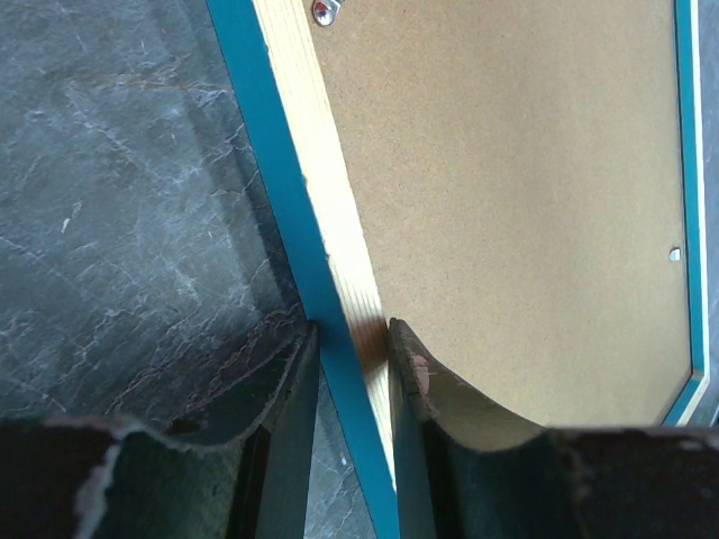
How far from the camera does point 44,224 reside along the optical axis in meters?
0.104

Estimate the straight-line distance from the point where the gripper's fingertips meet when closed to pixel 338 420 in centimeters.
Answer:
3.5

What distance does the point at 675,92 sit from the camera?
332mm

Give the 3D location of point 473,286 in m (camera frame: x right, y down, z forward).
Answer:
(0.045, 0.007, 0.190)

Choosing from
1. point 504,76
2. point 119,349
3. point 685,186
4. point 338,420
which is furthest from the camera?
point 685,186

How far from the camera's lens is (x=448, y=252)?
0.588 feet

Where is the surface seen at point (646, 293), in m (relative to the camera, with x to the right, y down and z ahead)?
(0.187, 0.016, 0.316)

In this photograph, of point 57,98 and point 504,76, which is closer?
point 57,98

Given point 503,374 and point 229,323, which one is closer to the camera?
point 229,323

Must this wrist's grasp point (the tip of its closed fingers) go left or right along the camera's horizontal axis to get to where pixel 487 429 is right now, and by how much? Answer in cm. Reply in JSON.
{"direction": "right", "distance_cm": 2.1}

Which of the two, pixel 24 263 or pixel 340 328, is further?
pixel 340 328

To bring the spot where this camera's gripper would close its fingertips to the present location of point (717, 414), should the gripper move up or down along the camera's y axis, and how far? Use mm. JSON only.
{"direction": "down", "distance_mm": 131}

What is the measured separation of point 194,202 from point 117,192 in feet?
0.062

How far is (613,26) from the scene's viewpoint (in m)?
0.258

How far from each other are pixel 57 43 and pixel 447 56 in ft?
0.395

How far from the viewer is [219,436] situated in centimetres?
6.7

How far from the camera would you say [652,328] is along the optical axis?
1.080 ft

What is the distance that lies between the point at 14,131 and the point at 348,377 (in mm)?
104

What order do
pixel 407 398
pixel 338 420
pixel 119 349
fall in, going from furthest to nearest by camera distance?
pixel 338 420 > pixel 119 349 > pixel 407 398

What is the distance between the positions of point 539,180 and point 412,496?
17.0cm

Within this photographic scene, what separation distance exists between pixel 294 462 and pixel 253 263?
63 millimetres

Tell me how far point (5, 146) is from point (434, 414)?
0.328ft

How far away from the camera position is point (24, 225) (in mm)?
101

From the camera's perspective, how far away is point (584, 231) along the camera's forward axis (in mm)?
249

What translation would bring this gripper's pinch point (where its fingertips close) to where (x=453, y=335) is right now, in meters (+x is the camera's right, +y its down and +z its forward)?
(0.039, 0.006, 0.035)

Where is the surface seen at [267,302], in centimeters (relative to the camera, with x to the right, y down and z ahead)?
(-2.7, 1.0, 14.2)

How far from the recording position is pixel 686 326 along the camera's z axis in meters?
0.383
